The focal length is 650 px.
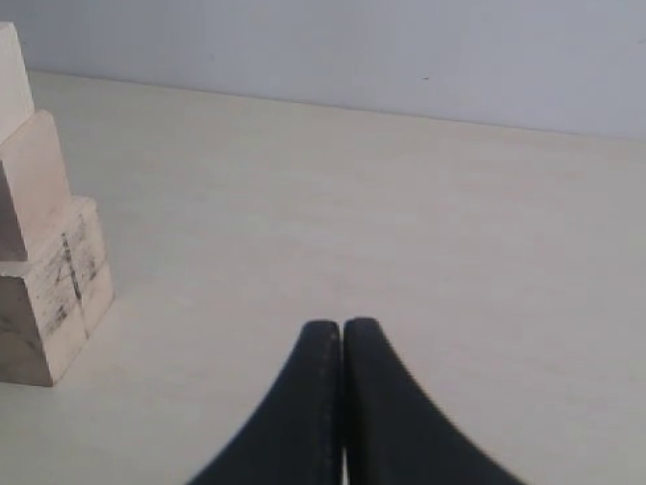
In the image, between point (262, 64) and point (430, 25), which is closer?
point (430, 25)

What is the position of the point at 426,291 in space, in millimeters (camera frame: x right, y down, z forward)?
(70, 33, 445)

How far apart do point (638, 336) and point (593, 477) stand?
118 mm

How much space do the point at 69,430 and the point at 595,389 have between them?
28.6 centimetres

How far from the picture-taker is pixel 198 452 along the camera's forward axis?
0.341 metres

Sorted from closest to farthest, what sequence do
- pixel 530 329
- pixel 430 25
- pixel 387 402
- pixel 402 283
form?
pixel 387 402 → pixel 530 329 → pixel 402 283 → pixel 430 25

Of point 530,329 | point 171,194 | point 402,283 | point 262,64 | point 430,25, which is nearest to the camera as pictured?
point 530,329

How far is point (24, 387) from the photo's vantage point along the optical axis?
0.377 meters

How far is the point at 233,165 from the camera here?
0.595 meters

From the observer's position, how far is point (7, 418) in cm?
35.9

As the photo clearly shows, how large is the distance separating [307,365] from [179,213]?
444 mm

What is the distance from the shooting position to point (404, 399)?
0.293ft

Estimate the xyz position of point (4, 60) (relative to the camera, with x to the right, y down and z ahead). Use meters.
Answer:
(-0.157, -0.090, 0.320)

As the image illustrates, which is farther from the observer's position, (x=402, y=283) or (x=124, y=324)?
(x=402, y=283)

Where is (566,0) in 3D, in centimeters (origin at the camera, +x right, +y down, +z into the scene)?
(22.4, -22.2, 58.4)

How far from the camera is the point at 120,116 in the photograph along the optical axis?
68.1 centimetres

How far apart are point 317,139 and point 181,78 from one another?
8.26 inches

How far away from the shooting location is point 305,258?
0.476m

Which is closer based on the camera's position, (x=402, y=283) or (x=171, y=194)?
(x=402, y=283)

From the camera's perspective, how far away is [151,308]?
1.415 feet

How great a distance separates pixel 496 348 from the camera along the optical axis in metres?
0.402

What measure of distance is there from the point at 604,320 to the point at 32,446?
34.0 centimetres

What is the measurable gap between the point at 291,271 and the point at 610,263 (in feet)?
0.757
